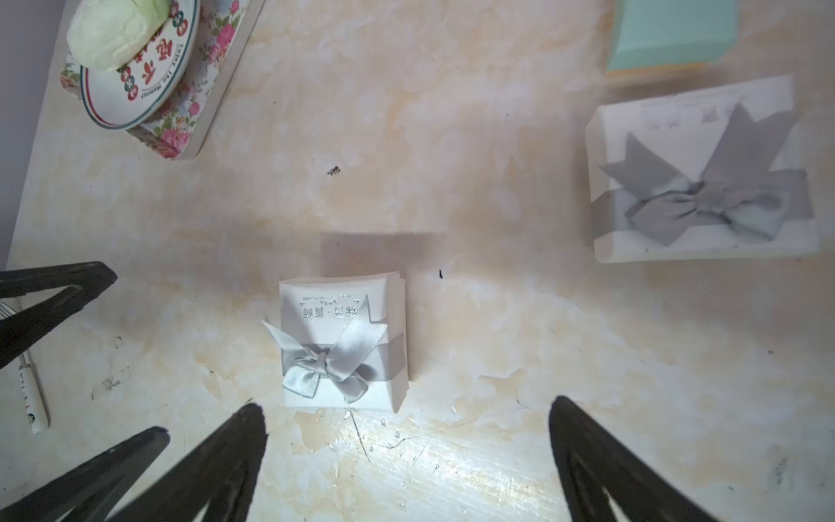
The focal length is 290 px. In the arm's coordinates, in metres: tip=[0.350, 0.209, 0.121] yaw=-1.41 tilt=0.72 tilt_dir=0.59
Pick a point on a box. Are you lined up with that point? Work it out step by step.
Box: at (323, 305)
Spot straight below the gripper: (465, 361)
Offset right in the picture ≈ -0.076 m
Offset up in the picture ≈ 0.035 m
Picture right, in the arm's axes = (cos(yaw), sin(yaw)) = (cos(-1.41), sin(-1.41)) = (0.160, -0.987)
Picture up, in the arm's axes = (-sin(yaw), cos(yaw)) = (0.987, 0.160)
Move = offset right × picture right + offset up × picture up = -0.076 × (0.160, -0.987) + 0.035 × (0.987, 0.160) = (0.022, 0.081) m
Goal = tip + move = (0.350, 0.209) + (0.022, 0.081) = (0.372, 0.290) m
Length of the move = √(0.022² + 0.081²) = 0.084 m
Lined up (within 0.02 m)? 0.084 ≥ 0.02, so no
